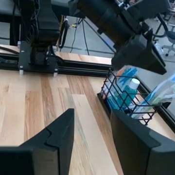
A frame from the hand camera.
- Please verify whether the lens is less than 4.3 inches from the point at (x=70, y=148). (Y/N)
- Y
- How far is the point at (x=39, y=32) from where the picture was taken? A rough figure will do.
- Roughly 17 inches.
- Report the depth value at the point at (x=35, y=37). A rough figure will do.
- The depth is 17 inches.
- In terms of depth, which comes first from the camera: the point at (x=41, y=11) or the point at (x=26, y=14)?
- Pretty sure it's the point at (x=41, y=11).
